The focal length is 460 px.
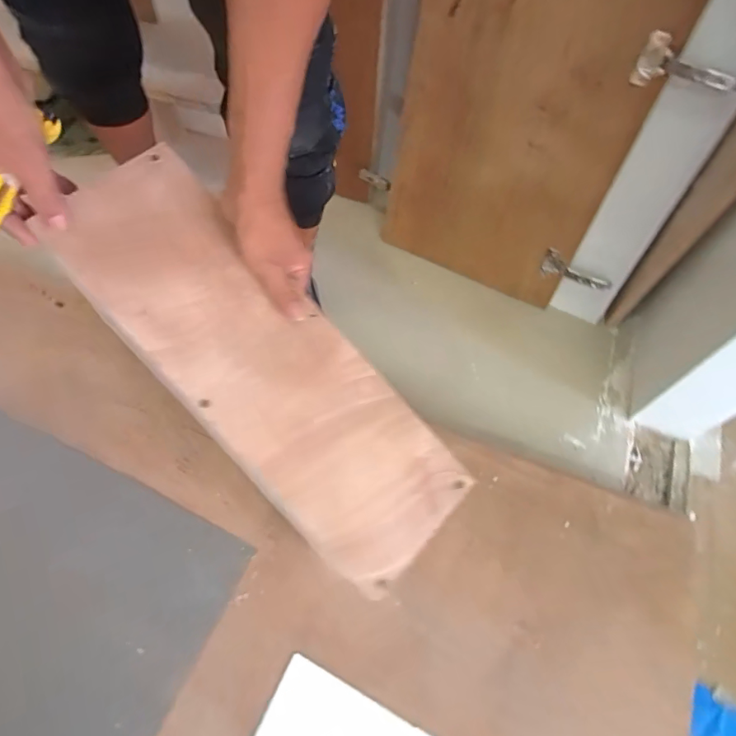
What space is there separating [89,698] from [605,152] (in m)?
1.048

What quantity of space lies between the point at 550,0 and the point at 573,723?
928mm

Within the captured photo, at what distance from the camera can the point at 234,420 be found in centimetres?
40.6

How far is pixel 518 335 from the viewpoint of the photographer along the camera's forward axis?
36.52 inches

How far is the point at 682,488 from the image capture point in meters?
0.789

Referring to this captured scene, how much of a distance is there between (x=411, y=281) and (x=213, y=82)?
56.6 centimetres

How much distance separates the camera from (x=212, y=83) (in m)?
0.913

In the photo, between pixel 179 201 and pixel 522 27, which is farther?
pixel 522 27

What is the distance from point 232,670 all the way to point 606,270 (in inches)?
33.67

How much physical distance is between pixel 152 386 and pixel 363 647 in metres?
0.526

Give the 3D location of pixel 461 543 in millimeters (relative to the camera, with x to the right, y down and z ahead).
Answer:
(131, 246, 660)

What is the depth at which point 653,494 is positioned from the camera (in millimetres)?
799

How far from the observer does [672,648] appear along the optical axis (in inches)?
22.57

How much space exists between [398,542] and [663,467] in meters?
0.636

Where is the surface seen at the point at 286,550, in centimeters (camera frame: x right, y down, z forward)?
(-11.7, 25.8, 66.1)

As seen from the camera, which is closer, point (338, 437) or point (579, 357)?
point (338, 437)

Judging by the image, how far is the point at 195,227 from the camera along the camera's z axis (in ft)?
1.410

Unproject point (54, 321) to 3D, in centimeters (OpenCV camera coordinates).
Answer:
(-59.4, -8.9, 86.7)

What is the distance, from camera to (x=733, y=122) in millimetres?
653

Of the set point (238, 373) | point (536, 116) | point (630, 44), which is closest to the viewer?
point (238, 373)

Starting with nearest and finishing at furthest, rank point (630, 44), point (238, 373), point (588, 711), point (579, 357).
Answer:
point (238, 373), point (588, 711), point (630, 44), point (579, 357)

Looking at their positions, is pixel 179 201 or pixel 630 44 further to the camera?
pixel 630 44

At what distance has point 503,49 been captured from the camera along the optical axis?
0.702 m
